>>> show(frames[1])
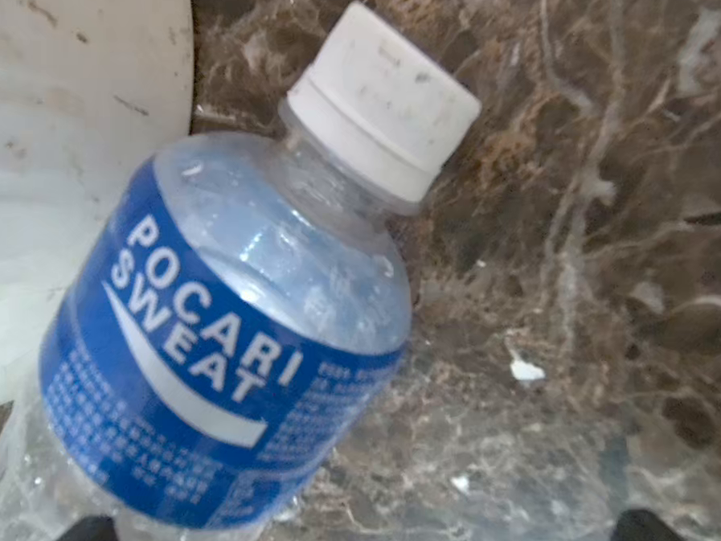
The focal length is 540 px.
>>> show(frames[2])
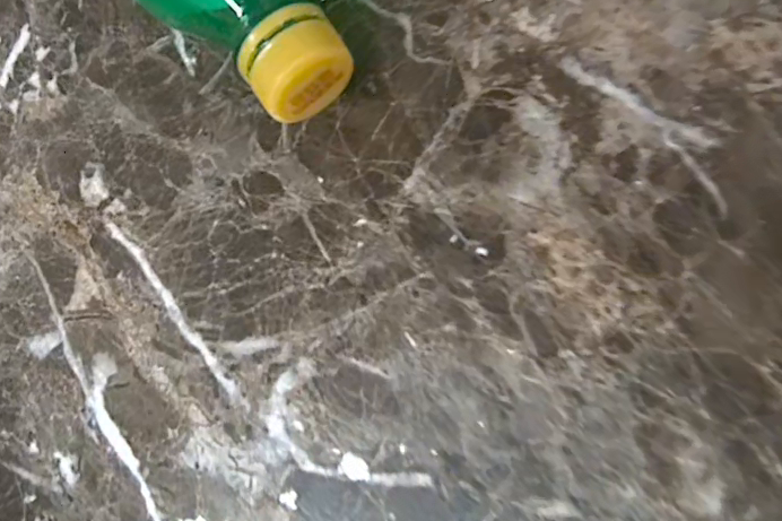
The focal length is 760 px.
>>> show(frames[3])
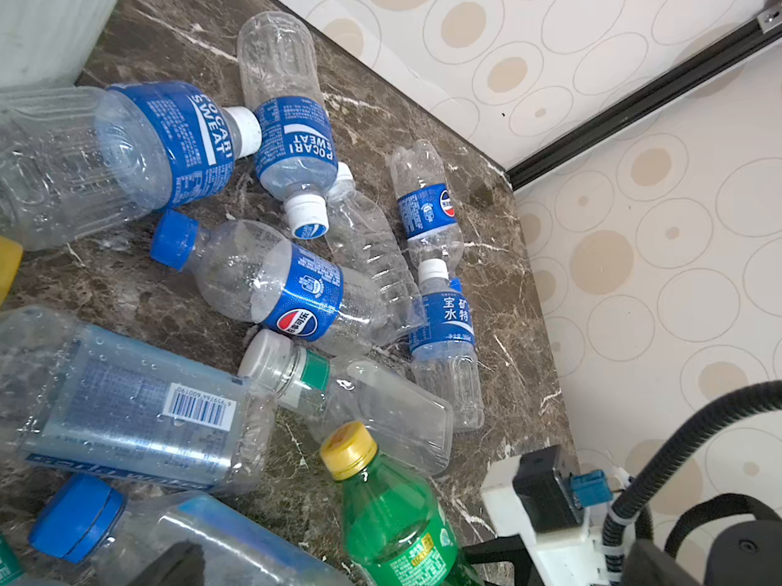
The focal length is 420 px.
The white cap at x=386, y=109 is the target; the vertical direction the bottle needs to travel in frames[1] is up.
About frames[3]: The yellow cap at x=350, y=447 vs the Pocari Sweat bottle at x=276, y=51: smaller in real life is the yellow cap.
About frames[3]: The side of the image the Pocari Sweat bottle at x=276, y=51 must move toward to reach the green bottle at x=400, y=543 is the right.
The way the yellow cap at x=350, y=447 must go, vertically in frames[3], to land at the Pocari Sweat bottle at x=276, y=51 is up.
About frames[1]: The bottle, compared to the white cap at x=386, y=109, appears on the left side in the image.
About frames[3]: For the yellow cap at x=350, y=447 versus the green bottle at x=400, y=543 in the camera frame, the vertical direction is up.
